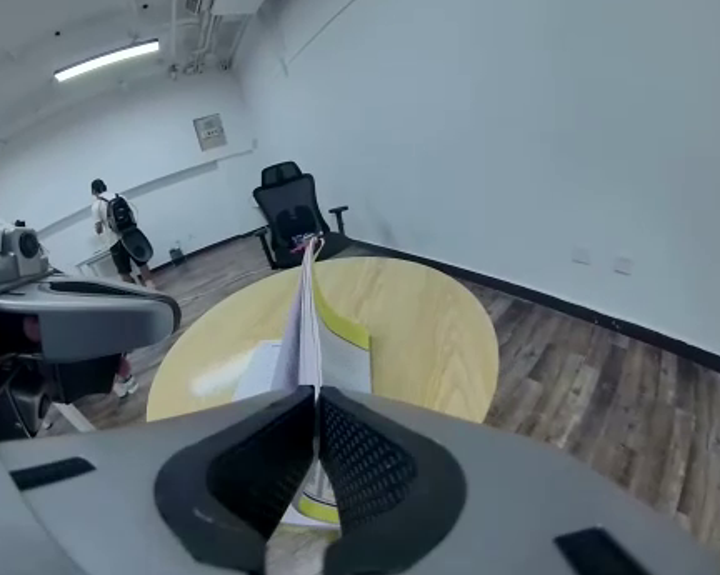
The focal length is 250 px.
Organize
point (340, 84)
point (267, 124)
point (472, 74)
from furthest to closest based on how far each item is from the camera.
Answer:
point (267, 124), point (340, 84), point (472, 74)

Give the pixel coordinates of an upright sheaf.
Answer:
[307,320]

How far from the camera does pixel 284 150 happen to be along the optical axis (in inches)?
115.82

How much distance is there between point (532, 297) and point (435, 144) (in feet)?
3.634

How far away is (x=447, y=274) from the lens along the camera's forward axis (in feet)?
6.166

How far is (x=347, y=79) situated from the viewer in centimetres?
164.9

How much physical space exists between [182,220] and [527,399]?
4667 millimetres

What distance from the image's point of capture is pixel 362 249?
8.611 ft

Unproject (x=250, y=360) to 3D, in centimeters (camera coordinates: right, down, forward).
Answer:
(-17.2, 12.1, 37.3)

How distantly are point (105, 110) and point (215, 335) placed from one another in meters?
4.622

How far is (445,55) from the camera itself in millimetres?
1082

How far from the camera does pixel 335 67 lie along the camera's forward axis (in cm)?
165.3

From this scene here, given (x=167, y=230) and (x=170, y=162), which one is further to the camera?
(x=167, y=230)

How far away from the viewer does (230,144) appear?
3.435 meters

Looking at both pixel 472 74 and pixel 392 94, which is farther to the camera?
pixel 392 94

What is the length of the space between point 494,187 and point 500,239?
1.019ft

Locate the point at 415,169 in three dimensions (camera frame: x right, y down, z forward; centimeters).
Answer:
(41.1, -82.3, 167.1)

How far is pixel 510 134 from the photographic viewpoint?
1.101m
